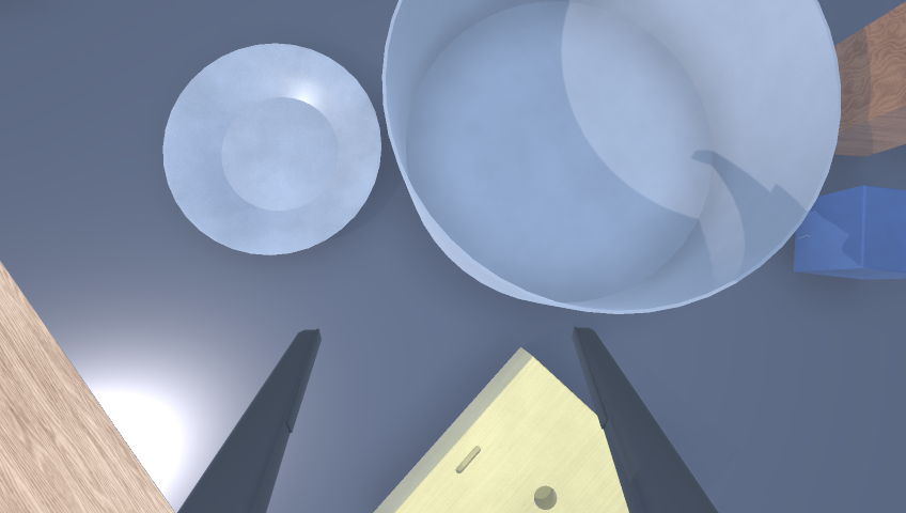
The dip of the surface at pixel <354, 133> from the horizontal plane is 23 degrees.
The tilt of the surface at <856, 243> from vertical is 1 degree.
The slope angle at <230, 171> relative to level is 1 degree.
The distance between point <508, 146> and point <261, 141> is 18 cm.
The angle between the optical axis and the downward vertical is 5 degrees.
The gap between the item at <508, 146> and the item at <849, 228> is 7 cm.
